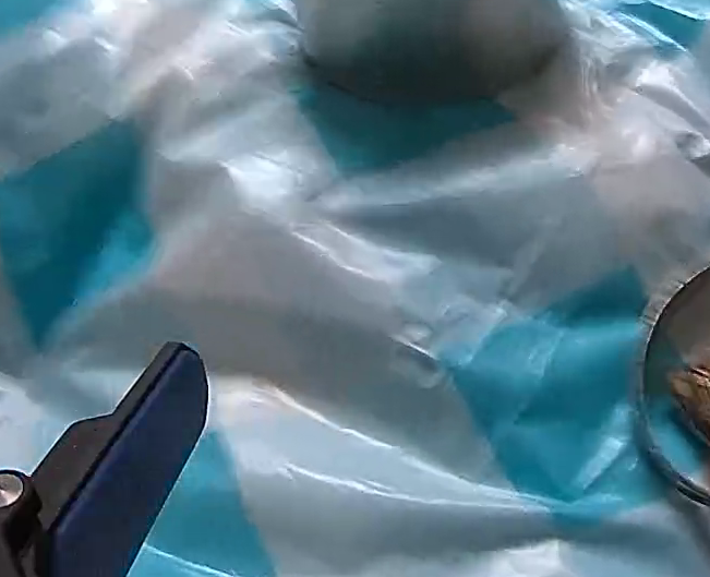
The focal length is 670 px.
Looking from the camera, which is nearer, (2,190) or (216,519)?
(216,519)

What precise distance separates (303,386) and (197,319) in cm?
3.3

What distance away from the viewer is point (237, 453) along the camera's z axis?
151 mm

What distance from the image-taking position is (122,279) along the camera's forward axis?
0.601ft

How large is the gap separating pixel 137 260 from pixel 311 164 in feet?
0.185

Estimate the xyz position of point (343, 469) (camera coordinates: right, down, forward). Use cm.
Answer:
(-0.4, 4.0, 14.7)

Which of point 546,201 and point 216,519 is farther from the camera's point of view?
point 546,201

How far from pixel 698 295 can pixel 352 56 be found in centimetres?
12.4

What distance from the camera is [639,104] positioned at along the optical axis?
0.609 ft

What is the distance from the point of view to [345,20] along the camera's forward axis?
0.189 meters

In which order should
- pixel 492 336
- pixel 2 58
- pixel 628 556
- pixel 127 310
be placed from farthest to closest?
pixel 2 58 → pixel 127 310 → pixel 492 336 → pixel 628 556

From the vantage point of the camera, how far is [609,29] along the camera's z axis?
0.207 meters

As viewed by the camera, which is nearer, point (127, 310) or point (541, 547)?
point (541, 547)

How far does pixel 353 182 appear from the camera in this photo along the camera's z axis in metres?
0.179

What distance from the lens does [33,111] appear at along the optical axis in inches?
7.61

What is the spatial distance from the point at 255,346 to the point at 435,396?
0.046 meters

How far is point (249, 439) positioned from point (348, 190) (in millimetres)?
69

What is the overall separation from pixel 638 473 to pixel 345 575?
68 mm

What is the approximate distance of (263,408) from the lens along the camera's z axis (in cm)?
15.9

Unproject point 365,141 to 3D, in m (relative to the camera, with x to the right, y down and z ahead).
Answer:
(0.003, -0.042, 0.191)

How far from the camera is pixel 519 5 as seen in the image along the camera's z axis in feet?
0.597

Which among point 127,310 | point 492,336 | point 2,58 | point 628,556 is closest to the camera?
point 628,556

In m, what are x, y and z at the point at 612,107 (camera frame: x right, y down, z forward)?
(0.077, -0.054, 0.187)
